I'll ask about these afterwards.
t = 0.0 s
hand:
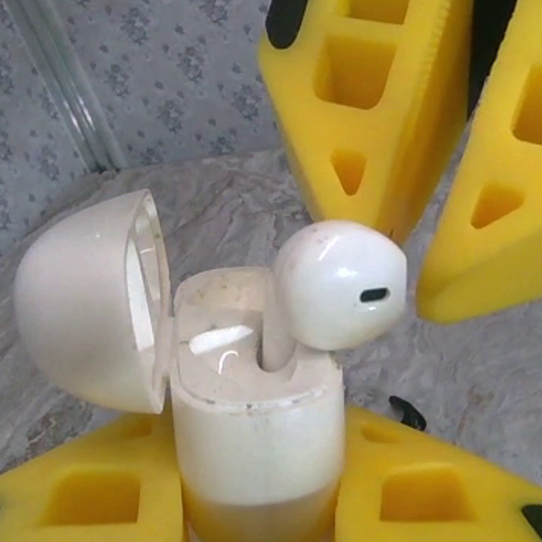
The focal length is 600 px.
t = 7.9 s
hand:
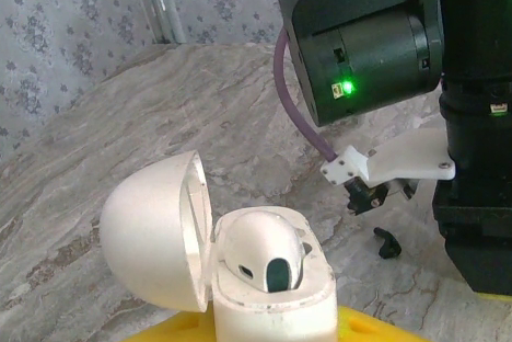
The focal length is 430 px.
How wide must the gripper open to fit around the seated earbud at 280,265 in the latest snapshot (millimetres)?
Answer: 14 mm.
